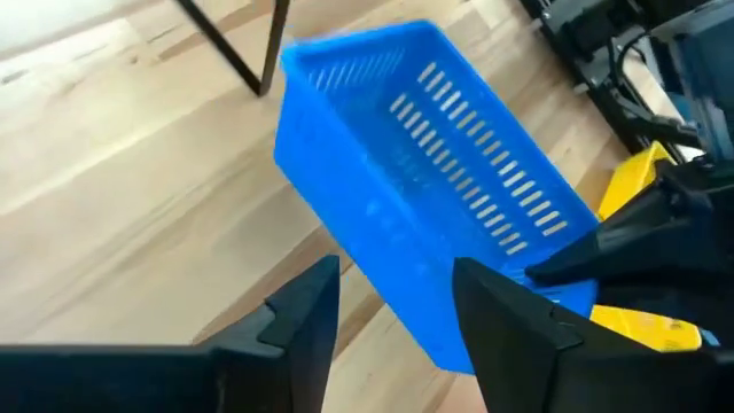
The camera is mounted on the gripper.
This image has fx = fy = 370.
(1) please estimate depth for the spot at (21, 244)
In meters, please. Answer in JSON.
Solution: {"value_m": 0.230}
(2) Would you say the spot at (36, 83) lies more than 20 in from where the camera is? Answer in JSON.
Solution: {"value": false}
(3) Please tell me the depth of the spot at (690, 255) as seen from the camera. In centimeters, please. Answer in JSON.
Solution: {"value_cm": 17.1}
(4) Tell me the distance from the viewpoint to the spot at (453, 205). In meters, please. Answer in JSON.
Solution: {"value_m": 0.286}
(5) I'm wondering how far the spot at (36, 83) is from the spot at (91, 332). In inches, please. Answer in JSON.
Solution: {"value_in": 6.8}
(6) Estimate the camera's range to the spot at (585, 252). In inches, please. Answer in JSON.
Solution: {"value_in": 7.7}
